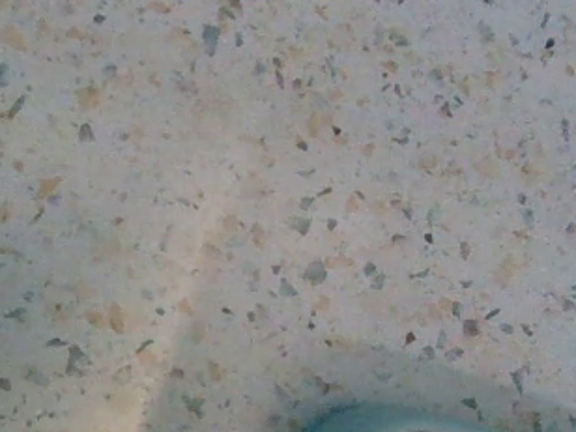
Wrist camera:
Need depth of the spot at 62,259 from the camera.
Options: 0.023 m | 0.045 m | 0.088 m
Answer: 0.088 m
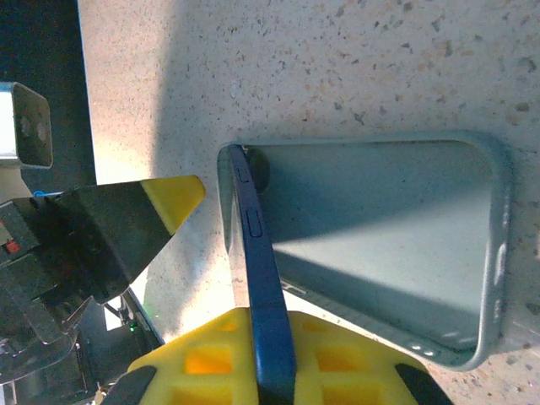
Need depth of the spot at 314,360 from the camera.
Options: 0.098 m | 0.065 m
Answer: 0.065 m
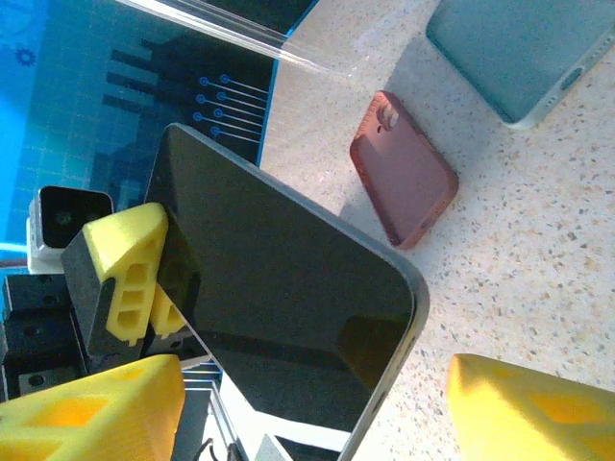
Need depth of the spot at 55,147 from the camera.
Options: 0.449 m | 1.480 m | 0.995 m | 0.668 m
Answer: 0.668 m
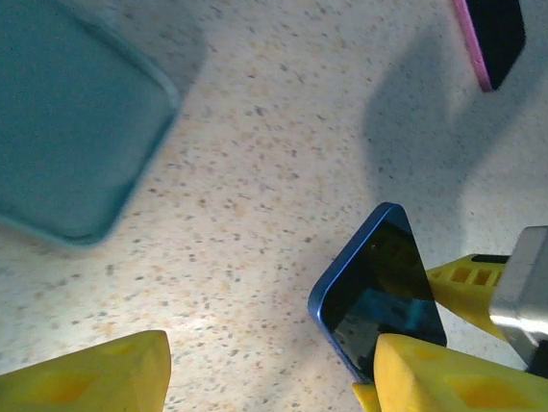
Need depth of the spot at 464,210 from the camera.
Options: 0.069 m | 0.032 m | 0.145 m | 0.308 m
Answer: 0.308 m
